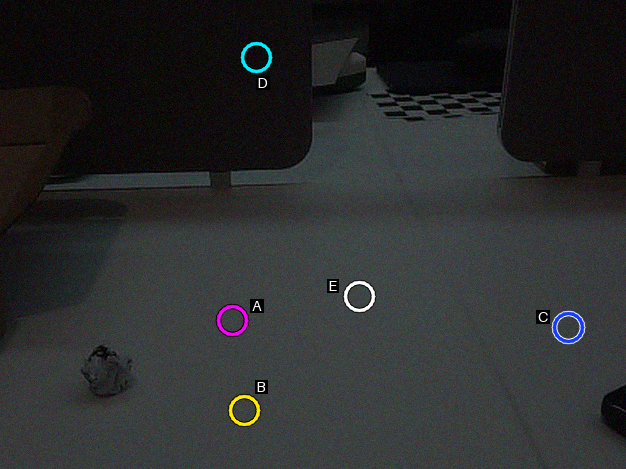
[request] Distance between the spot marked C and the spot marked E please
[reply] 14.5 centimetres
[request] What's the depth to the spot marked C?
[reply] 45.9 centimetres
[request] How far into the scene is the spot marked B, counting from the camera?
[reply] 37.5 centimetres
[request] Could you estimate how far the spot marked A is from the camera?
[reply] 47.0 centimetres
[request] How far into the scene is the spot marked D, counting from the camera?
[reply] 67.0 centimetres
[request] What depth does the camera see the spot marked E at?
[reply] 49.9 centimetres
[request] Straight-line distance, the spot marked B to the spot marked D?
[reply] 40.5 centimetres
